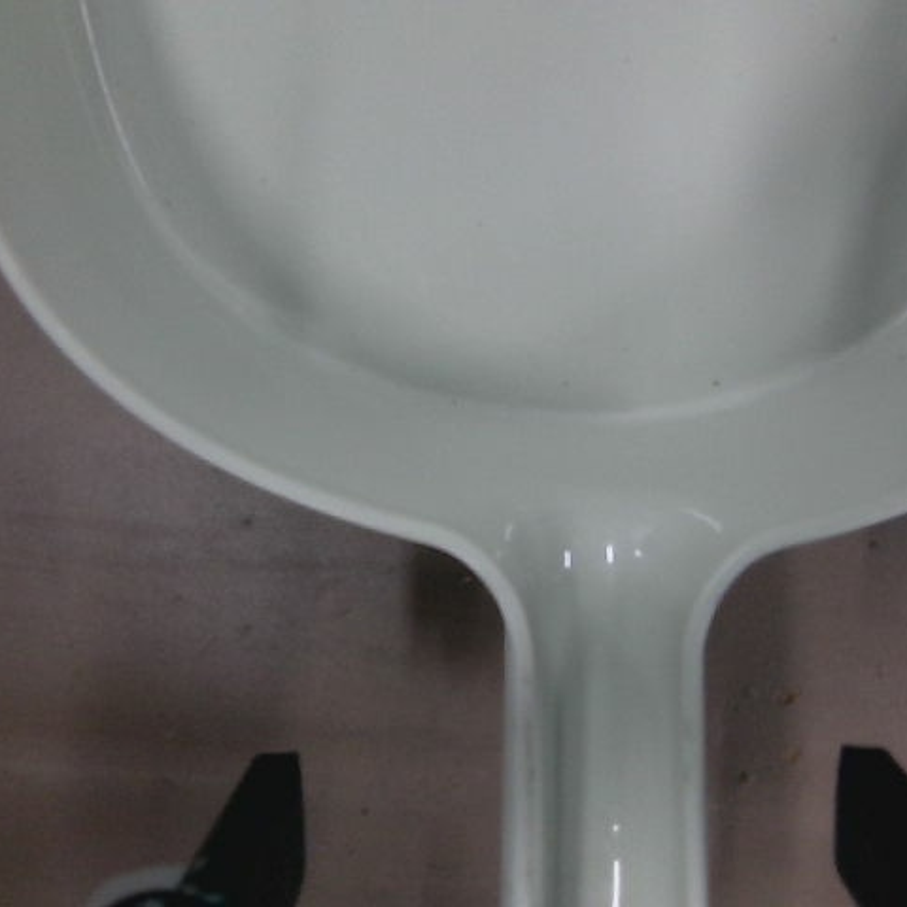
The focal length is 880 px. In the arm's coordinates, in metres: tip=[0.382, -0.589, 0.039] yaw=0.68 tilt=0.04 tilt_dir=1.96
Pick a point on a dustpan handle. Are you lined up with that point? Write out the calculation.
Dustpan handle: pixel (609, 756)
Going straight down, the gripper lands at: (565, 769)
Offset right in the picture ≈ 0.004 m
Offset up in the picture ≈ 0.013 m
Picture right, in the arm's axes = (cos(yaw), sin(yaw)) = (cos(0.68), sin(0.68)) = (0.778, 0.629)
Picture up, in the arm's axes = (-sin(yaw), cos(yaw)) = (-0.629, 0.778)
Move = offset right × picture right + offset up × picture up = 0.004 × (0.778, 0.629) + 0.013 × (-0.629, 0.778) = (-0.005, 0.013) m
Goal = tip + move = (0.382, -0.589) + (-0.005, 0.013) = (0.377, -0.576) m
Length of the move = √((-0.005)² + 0.013²) = 0.014 m
Lined up (within 0.02 m)? 0.014 < 0.02, so yes
